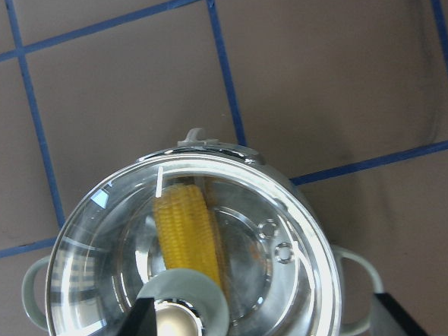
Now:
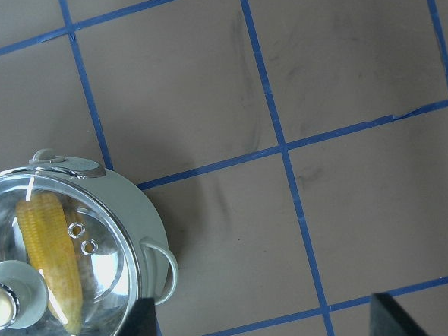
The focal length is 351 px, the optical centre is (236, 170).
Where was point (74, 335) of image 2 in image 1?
out of view
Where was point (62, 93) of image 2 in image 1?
[194, 68]
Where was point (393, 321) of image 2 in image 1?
on the gripper
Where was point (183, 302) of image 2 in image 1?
hidden
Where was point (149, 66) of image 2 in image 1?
[302, 37]
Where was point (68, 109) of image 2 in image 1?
[201, 87]
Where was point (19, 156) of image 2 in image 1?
[138, 145]
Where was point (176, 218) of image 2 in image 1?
[327, 224]
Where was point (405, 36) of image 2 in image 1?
out of view
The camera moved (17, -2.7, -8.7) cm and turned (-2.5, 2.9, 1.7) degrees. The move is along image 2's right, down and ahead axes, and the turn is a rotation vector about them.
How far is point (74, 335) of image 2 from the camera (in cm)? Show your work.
Match in image 1: out of view, so can't triangulate
Depth by eye ≈ 43.3 cm
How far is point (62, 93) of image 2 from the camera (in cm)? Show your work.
Match in image 1: (194, 68)
Lens distortion: small
Corrected for the turn = (194, 68) rotated by (2.5, -2.9, -1.7) degrees = (172, 52)
Parallax in x = 172 − 62 = 110 px
Pixels from centre = 172 − 236 = -64 px
Depth = (focal length × move right − pixels from centre × move ahead) ÷ parallax = (351 × 17 − (-64) × (-8.7)) ÷ 110 = (5967 − 556.8) ÷ 110 = 5410.2 ÷ 110 = 49.2 cm
